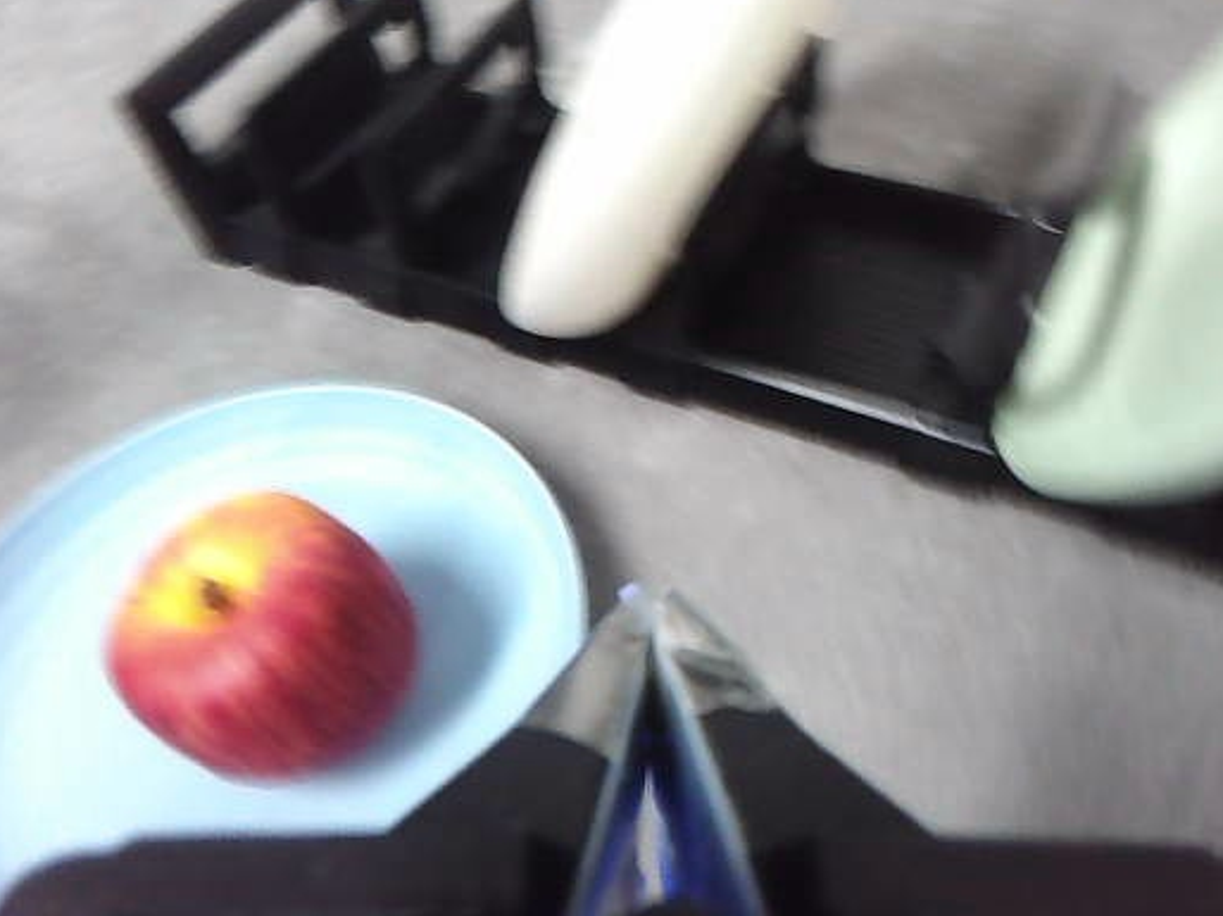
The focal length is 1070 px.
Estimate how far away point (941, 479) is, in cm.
33.7
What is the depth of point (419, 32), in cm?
44.6
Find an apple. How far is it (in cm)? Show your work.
Pixel: (265, 631)
Opposite edges: (151, 555), (381, 728)
Size in pixels = sqrt((381 - 151)**2 + (728 - 555)**2) = 288 px
Actual size ~ 7.2 cm
Depth = focal length * actual size / size in pixels = 1070 * 7.2 / 288 = 26.8 cm
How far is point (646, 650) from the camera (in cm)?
11.3
